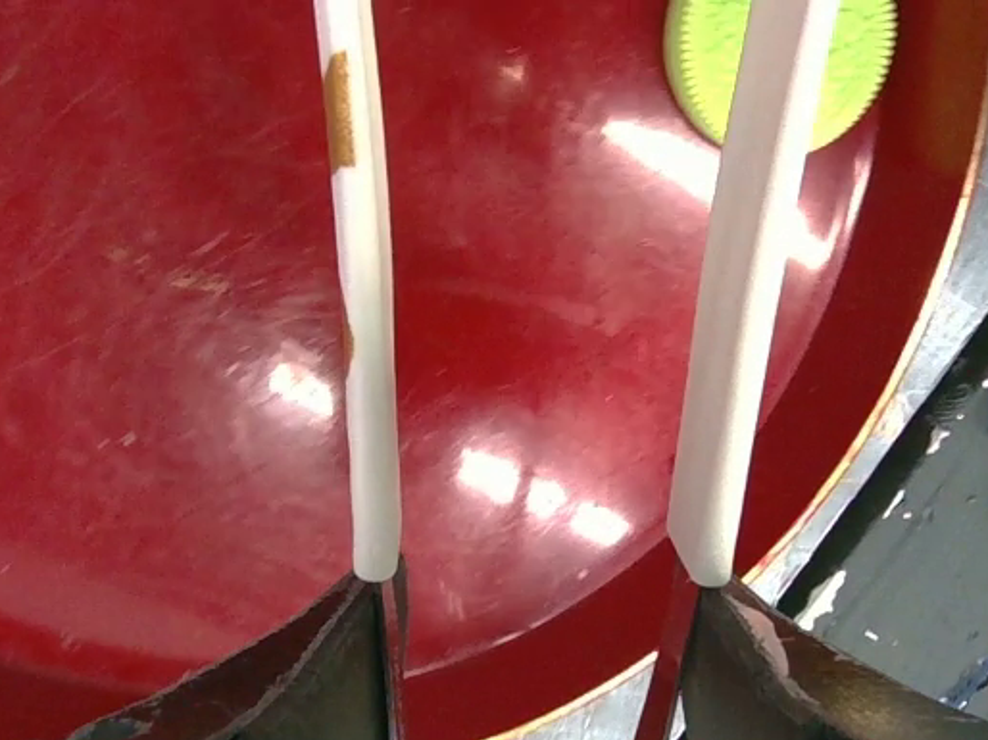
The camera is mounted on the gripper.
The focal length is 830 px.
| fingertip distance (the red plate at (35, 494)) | 12.0 cm |
